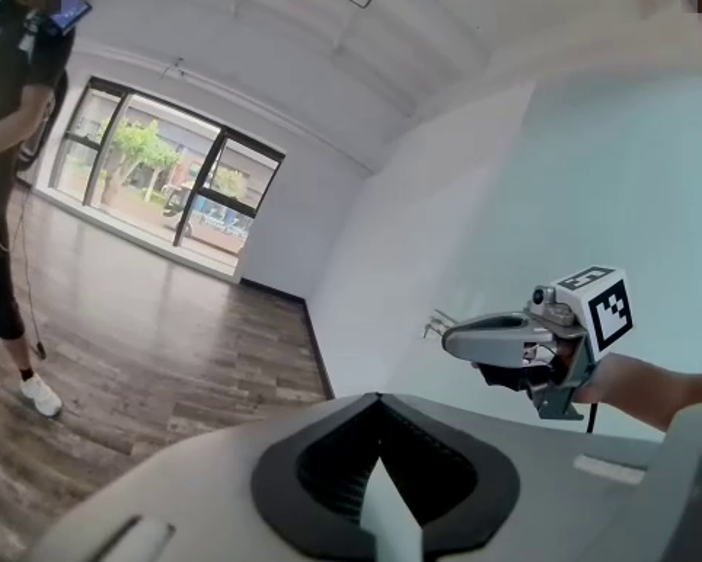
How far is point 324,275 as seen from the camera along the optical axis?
2748 millimetres

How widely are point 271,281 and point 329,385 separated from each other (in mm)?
1758

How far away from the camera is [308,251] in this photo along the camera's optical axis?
2.87 meters

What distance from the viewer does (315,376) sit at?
176.7 centimetres

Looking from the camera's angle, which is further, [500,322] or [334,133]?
[334,133]

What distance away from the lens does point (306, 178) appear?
2.64 metres

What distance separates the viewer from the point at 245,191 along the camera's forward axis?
2.72 meters

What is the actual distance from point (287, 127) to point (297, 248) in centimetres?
151.9

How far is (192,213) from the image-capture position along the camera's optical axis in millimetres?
2632

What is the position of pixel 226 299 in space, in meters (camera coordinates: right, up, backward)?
(-1.373, -0.193, -2.302)

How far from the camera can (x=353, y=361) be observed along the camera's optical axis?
1.39m

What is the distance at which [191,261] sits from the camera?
252.3 cm

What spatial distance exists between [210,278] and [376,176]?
2353mm

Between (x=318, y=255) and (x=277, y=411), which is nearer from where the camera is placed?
(x=277, y=411)

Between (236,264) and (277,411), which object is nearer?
(277,411)

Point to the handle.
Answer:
(434, 325)

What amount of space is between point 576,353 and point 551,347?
0.02m

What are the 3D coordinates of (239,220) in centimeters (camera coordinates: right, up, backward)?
(-149.6, 80.3, -279.6)
